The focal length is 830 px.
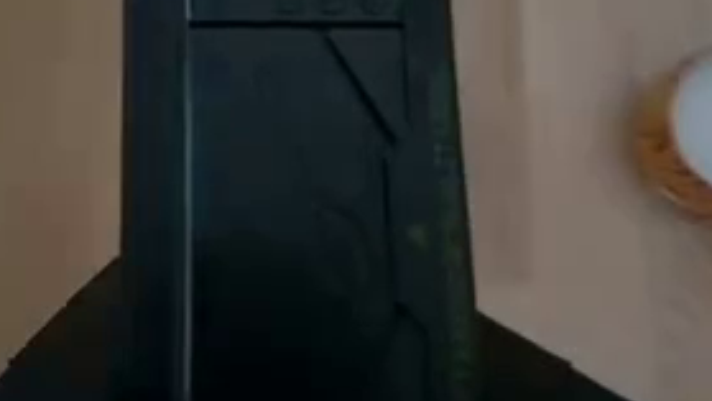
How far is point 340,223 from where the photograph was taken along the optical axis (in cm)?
7.4

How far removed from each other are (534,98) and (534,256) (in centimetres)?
6.2

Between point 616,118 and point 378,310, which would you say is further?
point 616,118

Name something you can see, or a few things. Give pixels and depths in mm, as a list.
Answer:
- dark square tin (297, 246): 73 mm

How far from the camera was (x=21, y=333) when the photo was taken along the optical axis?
30.8cm

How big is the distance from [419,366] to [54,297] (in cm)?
26.9

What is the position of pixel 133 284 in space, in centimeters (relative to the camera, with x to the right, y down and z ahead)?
(-2.0, 0.8, 7.2)

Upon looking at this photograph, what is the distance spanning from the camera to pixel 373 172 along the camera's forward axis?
0.248 ft

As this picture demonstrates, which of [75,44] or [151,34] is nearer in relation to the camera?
[151,34]

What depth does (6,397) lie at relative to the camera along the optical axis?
0.218ft

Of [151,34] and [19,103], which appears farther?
[19,103]

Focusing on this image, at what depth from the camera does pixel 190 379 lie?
0.07 meters

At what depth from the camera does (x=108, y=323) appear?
0.08 metres

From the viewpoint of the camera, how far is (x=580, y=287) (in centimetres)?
33.2

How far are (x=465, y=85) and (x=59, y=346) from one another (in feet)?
0.91

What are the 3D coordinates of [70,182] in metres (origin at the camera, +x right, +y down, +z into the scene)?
(-0.114, -0.007, 0.317)

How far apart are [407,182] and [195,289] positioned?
0.02 metres

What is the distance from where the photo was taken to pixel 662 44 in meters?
0.35
